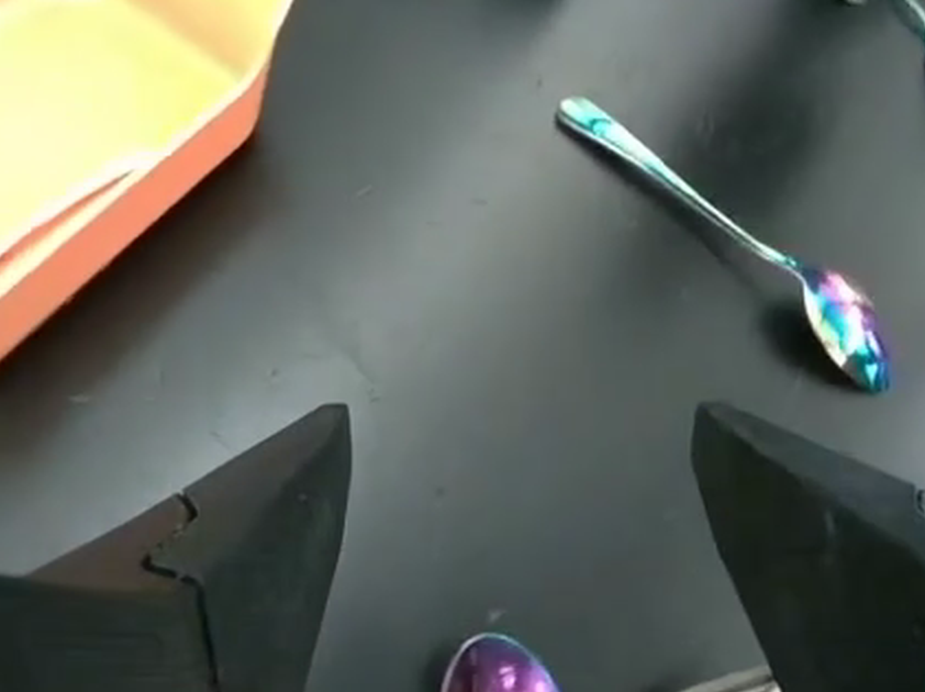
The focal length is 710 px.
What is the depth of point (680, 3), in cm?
40.9
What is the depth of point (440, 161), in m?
0.322
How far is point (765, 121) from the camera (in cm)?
38.4
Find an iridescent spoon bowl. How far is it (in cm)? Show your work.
Pixel: (480, 668)
Opposite edges: (449, 666), (543, 666)
Span in pixels = 543 − 449 = 94 px
Actual span ≈ 3.2 cm
Depth = focal length × actual span / span in pixels = 710 × 3.2 / 94 = 24.2 cm
